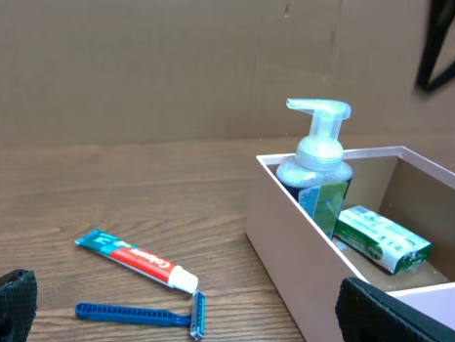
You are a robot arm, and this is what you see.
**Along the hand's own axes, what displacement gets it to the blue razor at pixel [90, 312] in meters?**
Go 0.082m to the left, 0.153m down and 0.123m forward.

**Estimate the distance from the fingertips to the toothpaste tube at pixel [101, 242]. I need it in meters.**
Looks like 0.271m.

